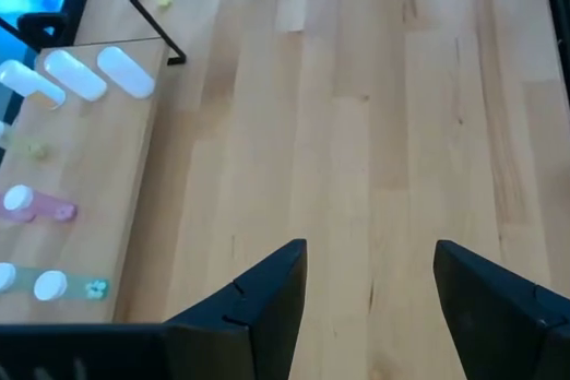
- If you covered the half of the photo that does show the white cap at (x=52, y=283), which half would stay visible, left or right?
A. right
B. left
- A
- If the photo is cropped starting at the lower edge, would the pink bottle at (x=23, y=200) be removed before the white cap at (x=52, y=283)?
A. yes
B. no
- B
- Suppose the pink bottle at (x=23, y=200) gets nudged to the right in the picture; would it end up more centred?
A. no
B. yes
- B
- If the items were numbered upward starting from the bottom of the picture, which of the white cap at (x=52, y=283) or the pink bottle at (x=23, y=200) gets the smaller number?
A. the white cap
B. the pink bottle
- A
